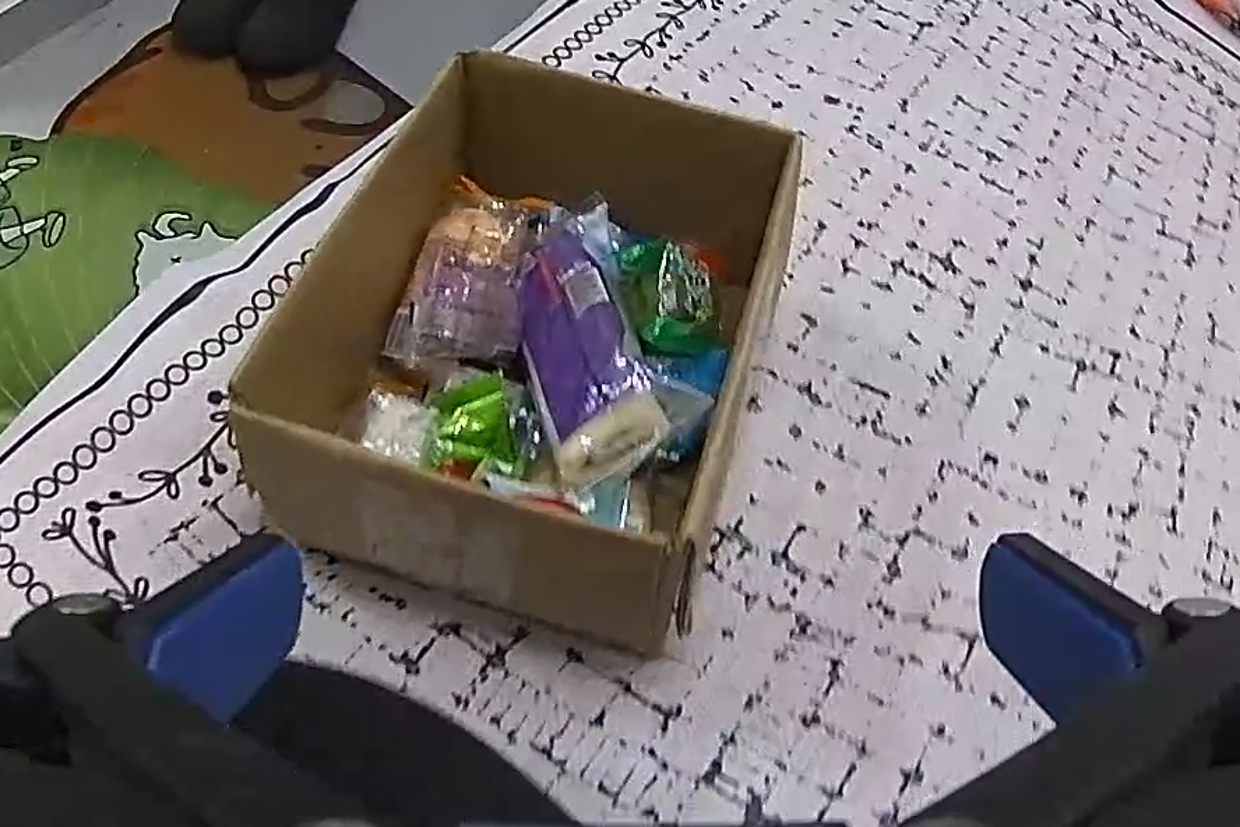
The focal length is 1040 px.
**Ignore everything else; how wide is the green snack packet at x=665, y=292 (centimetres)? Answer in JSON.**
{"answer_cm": 3.9}

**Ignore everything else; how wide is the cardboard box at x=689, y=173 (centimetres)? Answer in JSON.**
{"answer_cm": 15.9}

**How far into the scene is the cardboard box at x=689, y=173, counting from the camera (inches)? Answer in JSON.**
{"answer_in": 17.5}

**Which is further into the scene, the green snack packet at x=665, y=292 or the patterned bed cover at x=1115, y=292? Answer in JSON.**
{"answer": "patterned bed cover"}

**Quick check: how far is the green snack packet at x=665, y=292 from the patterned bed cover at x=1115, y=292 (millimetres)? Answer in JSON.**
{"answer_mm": 274}

